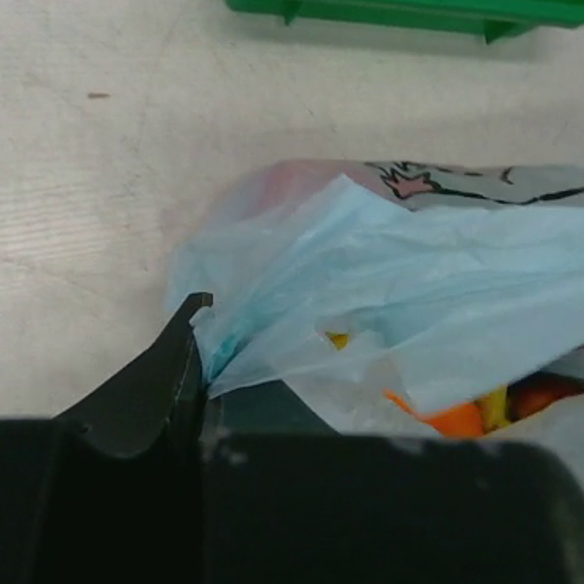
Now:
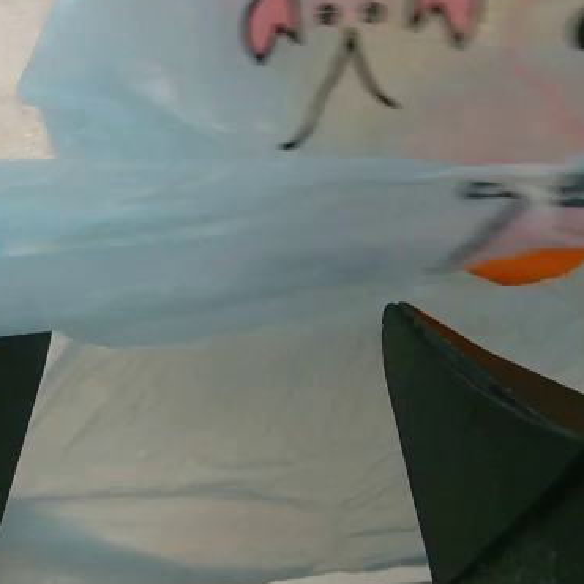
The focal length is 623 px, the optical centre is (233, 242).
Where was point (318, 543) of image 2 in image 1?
out of view
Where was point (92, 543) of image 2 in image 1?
out of view
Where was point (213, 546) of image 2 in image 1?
out of view
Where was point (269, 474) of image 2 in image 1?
hidden
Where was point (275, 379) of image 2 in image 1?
hidden
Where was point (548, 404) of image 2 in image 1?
on the gripper
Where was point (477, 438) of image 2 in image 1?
on the gripper
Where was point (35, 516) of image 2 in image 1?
out of view
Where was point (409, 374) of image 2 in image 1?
on the gripper
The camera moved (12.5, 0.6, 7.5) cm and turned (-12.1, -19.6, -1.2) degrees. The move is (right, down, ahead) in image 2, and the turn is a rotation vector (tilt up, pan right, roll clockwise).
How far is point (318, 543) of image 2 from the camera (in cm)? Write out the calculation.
Match in image 1: out of view, so can't triangulate
Depth by eye ~ 28.8 cm
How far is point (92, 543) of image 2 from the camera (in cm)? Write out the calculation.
Match in image 1: out of view, so can't triangulate
Depth by eye ~ 29.5 cm
